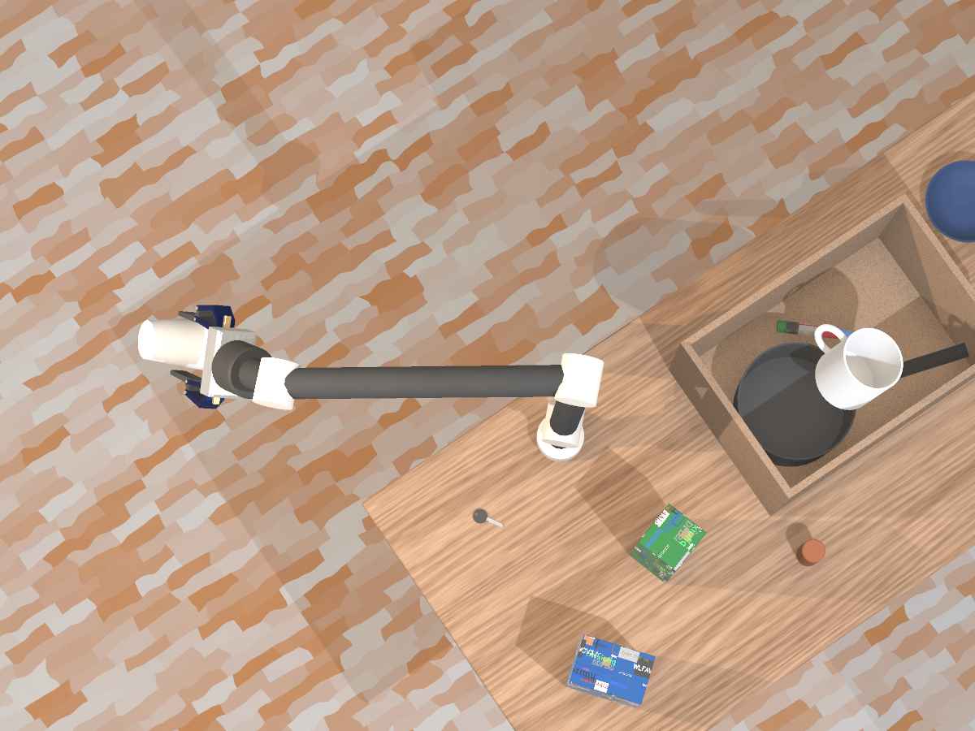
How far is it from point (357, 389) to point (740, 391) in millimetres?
724

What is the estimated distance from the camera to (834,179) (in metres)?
4.60

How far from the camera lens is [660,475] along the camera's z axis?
3614mm

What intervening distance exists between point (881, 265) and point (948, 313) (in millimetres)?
139

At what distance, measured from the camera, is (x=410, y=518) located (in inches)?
141.82

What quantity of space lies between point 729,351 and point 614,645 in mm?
499

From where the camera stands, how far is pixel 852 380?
3.42 m

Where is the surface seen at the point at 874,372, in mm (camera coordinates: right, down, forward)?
(549, 10, 3523)

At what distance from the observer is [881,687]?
174.97 inches

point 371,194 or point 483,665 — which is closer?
point 483,665

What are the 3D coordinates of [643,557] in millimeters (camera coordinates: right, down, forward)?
(220, 271, 3507)

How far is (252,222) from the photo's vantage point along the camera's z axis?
15.035 ft

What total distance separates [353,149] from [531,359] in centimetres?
51.4

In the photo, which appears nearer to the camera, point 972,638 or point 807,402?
point 807,402

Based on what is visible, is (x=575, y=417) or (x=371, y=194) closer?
(x=575, y=417)

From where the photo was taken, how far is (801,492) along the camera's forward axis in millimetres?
3503

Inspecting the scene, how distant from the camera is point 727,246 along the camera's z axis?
457.9cm
